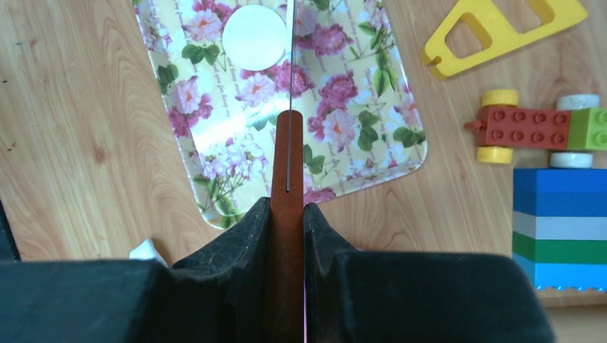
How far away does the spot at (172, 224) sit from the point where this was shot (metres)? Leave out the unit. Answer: 0.301
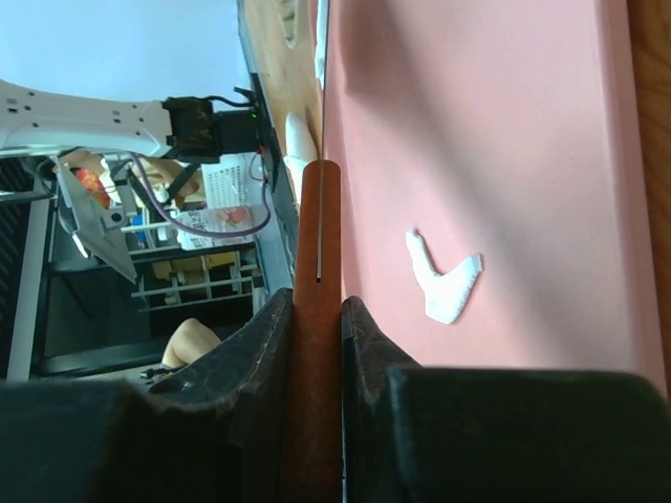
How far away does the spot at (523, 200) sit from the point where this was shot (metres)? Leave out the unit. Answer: 0.133
